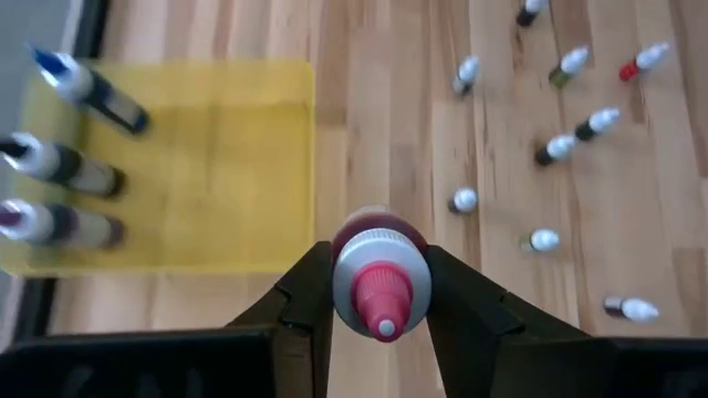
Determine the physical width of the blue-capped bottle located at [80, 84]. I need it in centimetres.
Roughly 3.0cm
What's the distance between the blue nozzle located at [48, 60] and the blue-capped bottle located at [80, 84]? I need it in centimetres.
Roughly 2.3cm
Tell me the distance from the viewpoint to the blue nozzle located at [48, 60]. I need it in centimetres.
Roughly 26.4cm
